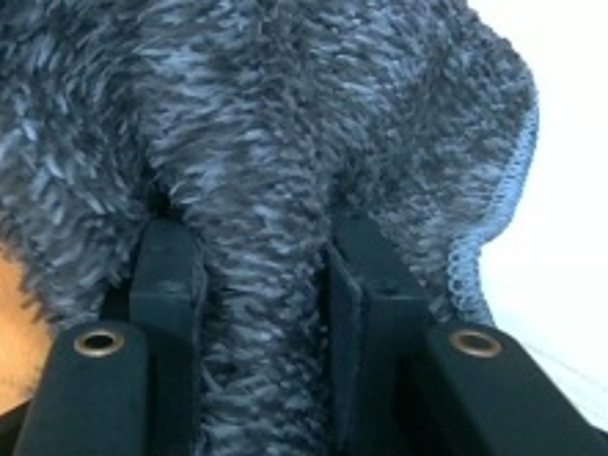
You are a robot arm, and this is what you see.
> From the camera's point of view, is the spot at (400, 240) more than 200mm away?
no
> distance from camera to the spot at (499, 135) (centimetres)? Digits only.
12.9
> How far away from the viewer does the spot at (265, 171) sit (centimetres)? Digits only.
8.7
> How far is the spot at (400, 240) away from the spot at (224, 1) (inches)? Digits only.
2.1
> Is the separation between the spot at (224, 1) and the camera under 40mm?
no
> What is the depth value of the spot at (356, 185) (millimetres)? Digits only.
109
